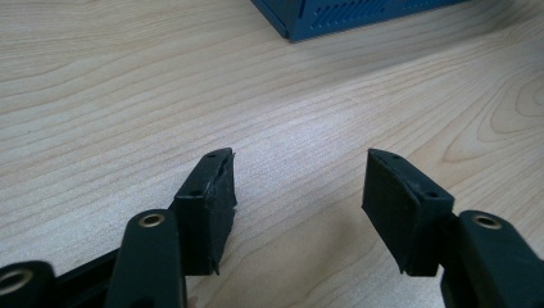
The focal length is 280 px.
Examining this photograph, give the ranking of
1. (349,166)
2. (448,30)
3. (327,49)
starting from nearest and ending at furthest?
(349,166), (327,49), (448,30)

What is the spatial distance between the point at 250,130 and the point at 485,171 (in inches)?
4.70

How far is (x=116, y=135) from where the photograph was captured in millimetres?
117

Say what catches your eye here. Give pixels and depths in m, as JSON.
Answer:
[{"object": "rack", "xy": [334, 16], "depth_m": 0.168}]

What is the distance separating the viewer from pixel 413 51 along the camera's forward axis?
185 mm

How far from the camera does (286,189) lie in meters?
0.12

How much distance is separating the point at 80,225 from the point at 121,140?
37mm

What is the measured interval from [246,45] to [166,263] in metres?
0.14

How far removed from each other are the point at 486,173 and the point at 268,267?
0.12 metres

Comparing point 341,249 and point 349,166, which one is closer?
point 341,249

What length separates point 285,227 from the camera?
4.23 inches

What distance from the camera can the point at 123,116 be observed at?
123mm

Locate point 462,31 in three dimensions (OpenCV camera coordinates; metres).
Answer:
(0.146, -0.094, 0.211)

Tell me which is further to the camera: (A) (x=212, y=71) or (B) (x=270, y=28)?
(B) (x=270, y=28)

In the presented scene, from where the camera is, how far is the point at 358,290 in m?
0.10

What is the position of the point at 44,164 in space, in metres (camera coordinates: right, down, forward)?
(-0.087, 0.004, 0.105)

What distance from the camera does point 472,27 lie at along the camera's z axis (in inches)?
8.55

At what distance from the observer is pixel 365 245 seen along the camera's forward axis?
109 millimetres
